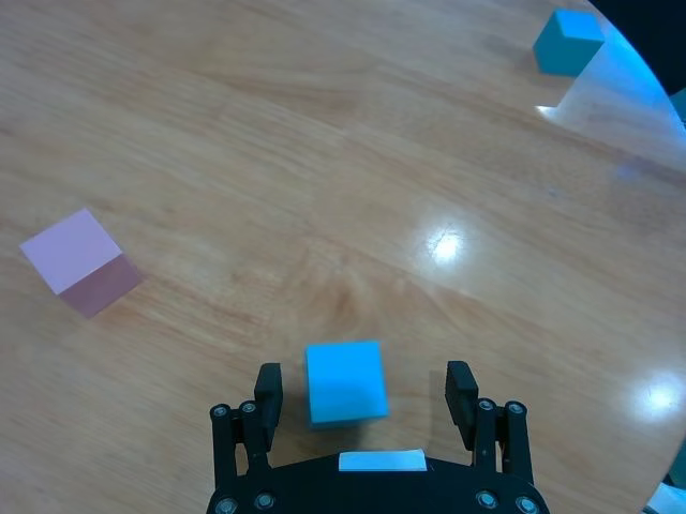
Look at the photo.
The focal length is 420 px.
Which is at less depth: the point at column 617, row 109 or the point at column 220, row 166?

the point at column 220, row 166

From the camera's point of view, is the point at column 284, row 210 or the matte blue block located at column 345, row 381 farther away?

the point at column 284, row 210

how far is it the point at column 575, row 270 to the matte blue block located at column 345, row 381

0.157 metres

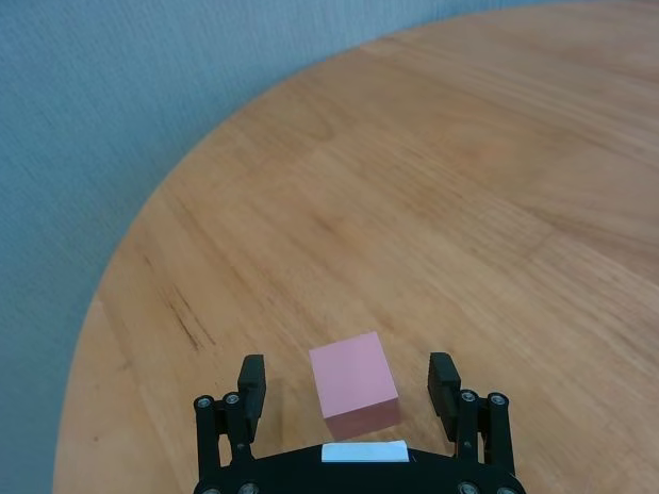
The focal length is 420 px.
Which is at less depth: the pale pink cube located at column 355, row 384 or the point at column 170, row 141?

the pale pink cube located at column 355, row 384

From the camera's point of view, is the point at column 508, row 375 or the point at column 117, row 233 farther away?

the point at column 117, row 233

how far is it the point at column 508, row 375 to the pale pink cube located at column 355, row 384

0.073 metres

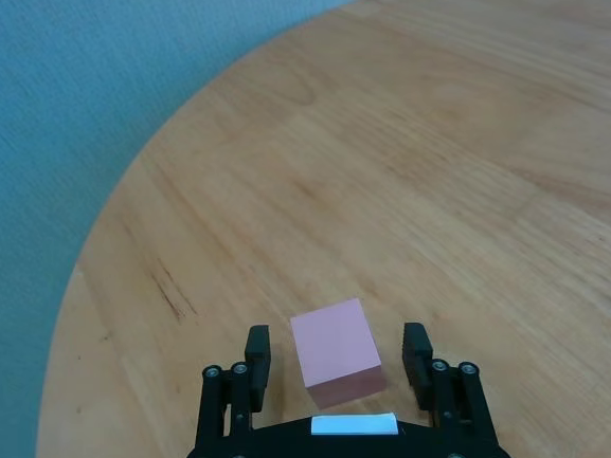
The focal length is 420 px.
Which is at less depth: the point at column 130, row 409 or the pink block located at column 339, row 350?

the pink block located at column 339, row 350

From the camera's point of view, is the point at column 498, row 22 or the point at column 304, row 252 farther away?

the point at column 498, row 22

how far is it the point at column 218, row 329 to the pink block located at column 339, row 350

0.077 metres

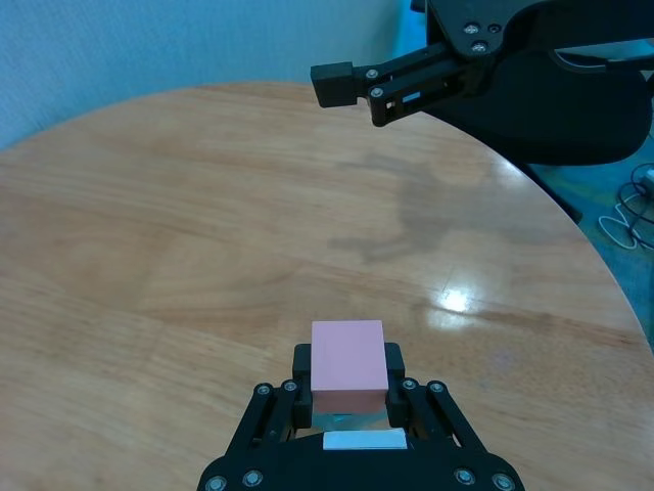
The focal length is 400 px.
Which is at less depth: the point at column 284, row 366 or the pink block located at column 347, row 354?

the pink block located at column 347, row 354

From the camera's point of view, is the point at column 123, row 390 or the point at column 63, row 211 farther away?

the point at column 63, row 211

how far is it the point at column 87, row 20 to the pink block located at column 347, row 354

0.466 metres

